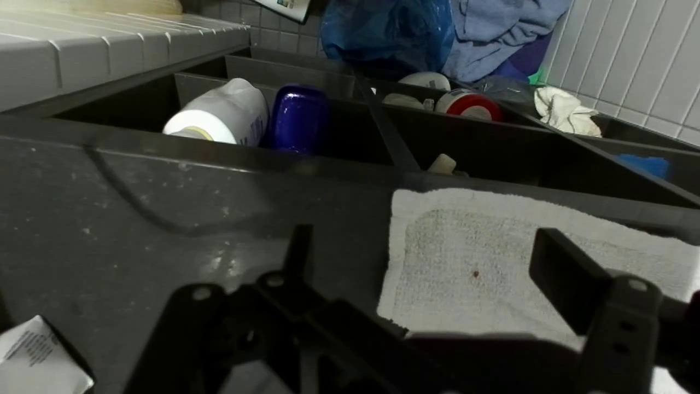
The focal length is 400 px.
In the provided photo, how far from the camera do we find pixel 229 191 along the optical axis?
0.23 m

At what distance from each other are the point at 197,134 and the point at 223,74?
419mm

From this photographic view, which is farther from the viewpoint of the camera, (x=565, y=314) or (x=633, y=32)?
(x=633, y=32)

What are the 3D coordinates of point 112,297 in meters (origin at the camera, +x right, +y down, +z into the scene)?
(-0.149, 0.063, 0.251)

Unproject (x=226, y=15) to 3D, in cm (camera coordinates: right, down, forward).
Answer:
(-31.6, -46.2, 102.2)

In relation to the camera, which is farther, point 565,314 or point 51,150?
point 51,150

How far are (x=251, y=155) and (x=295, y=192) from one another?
0.04m

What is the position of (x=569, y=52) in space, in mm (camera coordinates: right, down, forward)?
(521, -344, 955)

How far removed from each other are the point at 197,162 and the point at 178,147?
0.02 m

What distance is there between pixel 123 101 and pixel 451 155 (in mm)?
393

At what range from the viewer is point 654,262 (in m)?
0.25

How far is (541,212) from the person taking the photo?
241 millimetres

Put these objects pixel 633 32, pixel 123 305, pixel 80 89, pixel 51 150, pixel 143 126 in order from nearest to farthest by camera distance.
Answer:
1. pixel 51 150
2. pixel 123 305
3. pixel 80 89
4. pixel 143 126
5. pixel 633 32

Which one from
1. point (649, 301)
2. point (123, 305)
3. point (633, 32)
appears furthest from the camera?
point (633, 32)

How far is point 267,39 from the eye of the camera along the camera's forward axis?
3.438 feet

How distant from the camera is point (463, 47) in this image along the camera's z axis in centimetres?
101.9

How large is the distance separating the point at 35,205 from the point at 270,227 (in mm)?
131

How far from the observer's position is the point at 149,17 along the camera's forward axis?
676 mm

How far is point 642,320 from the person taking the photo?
0.09 metres

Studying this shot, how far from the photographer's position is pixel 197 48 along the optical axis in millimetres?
629

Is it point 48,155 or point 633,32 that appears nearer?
point 48,155

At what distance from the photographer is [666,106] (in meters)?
0.68

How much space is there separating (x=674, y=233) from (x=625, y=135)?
57.2 centimetres
